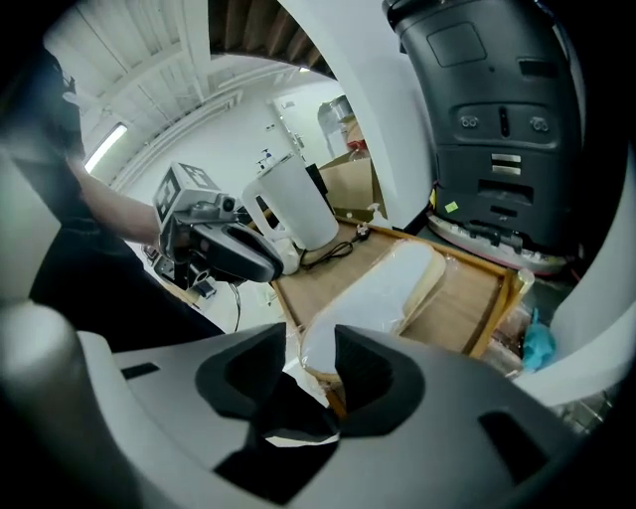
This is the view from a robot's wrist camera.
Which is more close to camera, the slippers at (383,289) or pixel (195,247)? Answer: pixel (195,247)
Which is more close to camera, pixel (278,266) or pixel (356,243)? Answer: pixel (278,266)
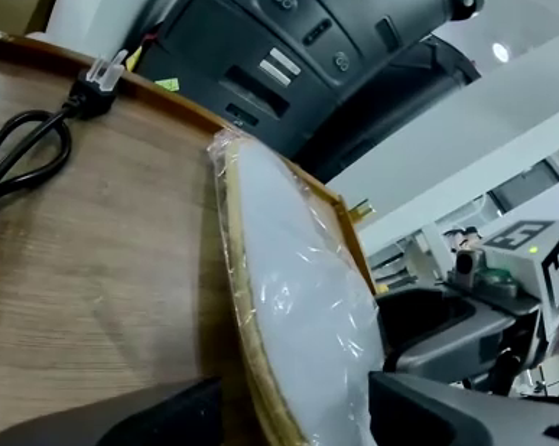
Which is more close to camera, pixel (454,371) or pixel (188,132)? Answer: pixel (454,371)
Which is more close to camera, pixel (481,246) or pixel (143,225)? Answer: pixel (143,225)
